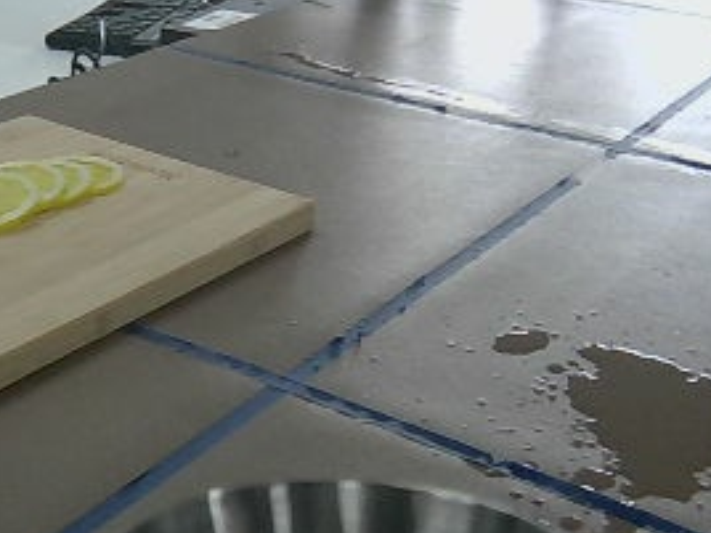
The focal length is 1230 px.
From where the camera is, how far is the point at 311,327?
0.607m

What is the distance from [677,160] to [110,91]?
41.1 cm

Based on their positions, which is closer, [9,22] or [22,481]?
[22,481]

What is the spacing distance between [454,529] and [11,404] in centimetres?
33.7

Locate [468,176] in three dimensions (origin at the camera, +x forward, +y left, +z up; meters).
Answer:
(0.793, -0.070, 0.056)

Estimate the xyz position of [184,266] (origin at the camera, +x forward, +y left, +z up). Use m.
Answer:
(0.636, 0.089, 0.000)

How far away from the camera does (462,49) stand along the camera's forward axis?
3.442 feet

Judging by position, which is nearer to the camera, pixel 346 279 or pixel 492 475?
pixel 492 475

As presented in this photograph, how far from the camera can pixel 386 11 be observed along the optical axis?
1.152 m

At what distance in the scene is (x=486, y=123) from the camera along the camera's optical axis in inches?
34.70

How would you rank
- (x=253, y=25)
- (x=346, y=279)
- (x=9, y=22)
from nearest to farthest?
1. (x=346, y=279)
2. (x=253, y=25)
3. (x=9, y=22)

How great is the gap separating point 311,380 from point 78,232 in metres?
0.175

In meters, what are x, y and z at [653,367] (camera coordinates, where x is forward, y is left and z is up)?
(0.583, -0.137, -0.047)

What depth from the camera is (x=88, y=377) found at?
0.554 meters

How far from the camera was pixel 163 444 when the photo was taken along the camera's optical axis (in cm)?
51.1

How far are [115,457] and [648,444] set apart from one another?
0.728ft

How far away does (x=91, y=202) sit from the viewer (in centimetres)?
69.4

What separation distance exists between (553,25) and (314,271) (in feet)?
1.750

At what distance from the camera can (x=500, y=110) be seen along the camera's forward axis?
911mm

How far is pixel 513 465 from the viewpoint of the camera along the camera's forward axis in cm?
50.7

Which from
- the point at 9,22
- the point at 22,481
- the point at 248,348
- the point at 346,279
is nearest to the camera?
the point at 22,481

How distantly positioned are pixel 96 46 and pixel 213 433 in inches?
30.14

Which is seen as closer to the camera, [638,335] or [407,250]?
[638,335]
